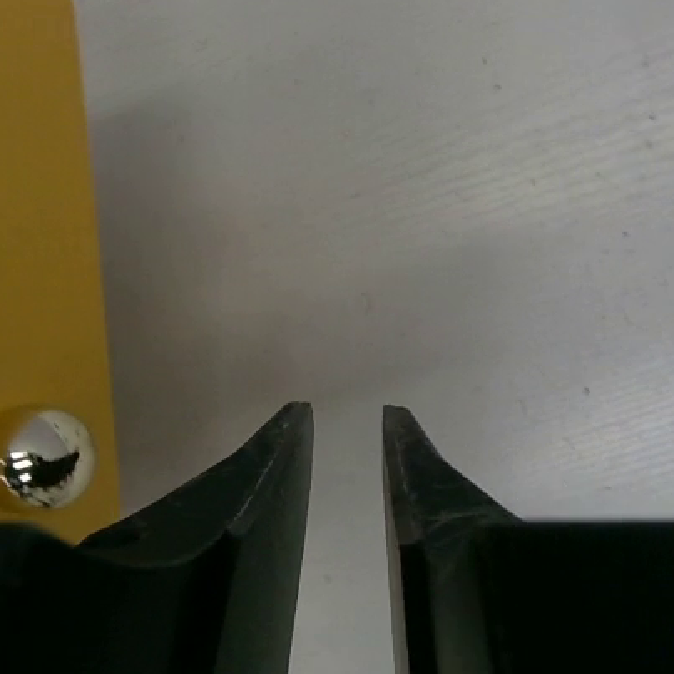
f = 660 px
Ignore everything else; how wide is the shiny silver knob? -> 1.9 cm
